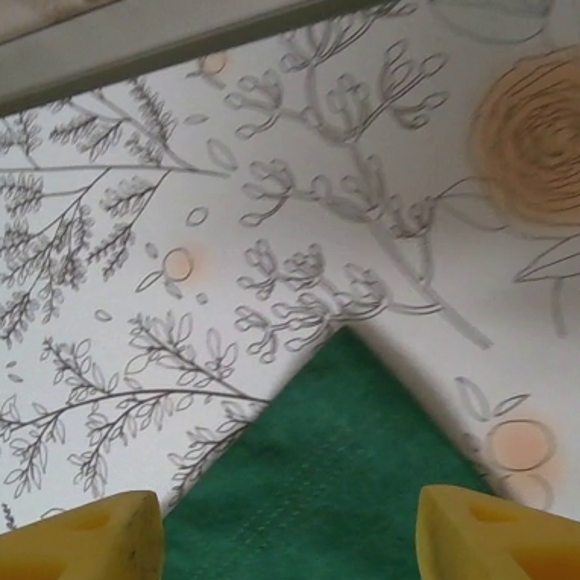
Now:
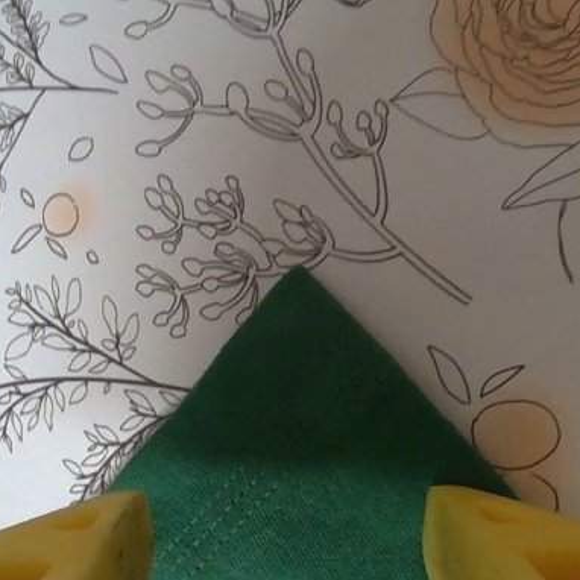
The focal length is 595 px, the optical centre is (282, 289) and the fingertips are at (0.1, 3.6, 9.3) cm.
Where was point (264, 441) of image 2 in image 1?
[315, 453]
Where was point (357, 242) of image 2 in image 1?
[408, 299]
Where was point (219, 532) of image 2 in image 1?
[278, 520]
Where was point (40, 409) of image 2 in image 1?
[152, 413]
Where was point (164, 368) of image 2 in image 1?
[255, 385]
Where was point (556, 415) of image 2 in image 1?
[549, 432]
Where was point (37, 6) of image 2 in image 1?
[168, 107]
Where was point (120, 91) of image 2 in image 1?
[230, 176]
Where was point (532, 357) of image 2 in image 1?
[534, 389]
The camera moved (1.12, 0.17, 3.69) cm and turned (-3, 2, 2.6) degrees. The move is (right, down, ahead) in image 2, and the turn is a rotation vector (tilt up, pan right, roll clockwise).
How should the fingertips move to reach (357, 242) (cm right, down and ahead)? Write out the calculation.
Same point in image 1: (408, 299)
Lens distortion: small
Without the rotation = (408, 299) rotated by (3, -2, -2.6) degrees = (386, 263)
Shift in x = 386 - 357 = 29 px
Pixels from centre = 386 - 282 = 104 px
Depth = (focal length * move right - pixels from centre * move ahead) / shift = (595 * 1.12 - 104 * 3.69) / 29 = (666.4 - 383.76) / 29 = 282.64 / 29 = 9.7 cm
Right of the camera = (x - centre x) * depth / focal length = (357 - 282) * 9.7 / 595 = 1.2 cm
Down from the camera = (y - centre y) * depth / focal length = (242 - 289) * 9.7 / 595 = -0.8 cm
Offset = (right, down, depth) - fingertips = (1.2, -0.8, 9.7) - (0.1, 3.6, 9.3) = (1.1, -4.4, 0.4) cm
Between the fingers? no
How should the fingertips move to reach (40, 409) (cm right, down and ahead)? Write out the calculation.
Same point in image 1: (152, 413)
Lens distortion: small
Without the rotation = (152, 413) rotated by (3, -2, -2.6) degrees = (137, 388)
Shift in x = 137 - 40 = 97 px
Pixels from centre = 137 - 282 = -145 px
Depth = (focal length * move right - pixels from centre * move ahead) / shift = (595 * 1.12 - (-145) * 3.69) / 97 = (666.4 - (-535.05)) / 97 = 1201.45 / 97 = 12.4 cm
Right of the camera = (x - centre x) * depth / focal length = (40 - 282) * 12.4 / 595 = -5.0 cm
Down from the camera = (y - centre y) * depth / focal length = (409 - 289) * 12.4 / 595 = 2.5 cm
Offset = (right, down, depth) - fingertips = (-5.0, 2.5, 12.4) - (0.1, 3.6, 9.3) = (-5.1, -1.1, 3.1) cm
Between the fingers? no
